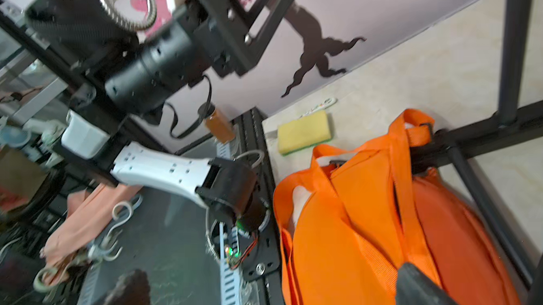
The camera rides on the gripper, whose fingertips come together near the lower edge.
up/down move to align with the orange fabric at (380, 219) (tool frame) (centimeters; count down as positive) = 18.4
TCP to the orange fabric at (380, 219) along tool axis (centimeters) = 22.1
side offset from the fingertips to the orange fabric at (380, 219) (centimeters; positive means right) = 14.7
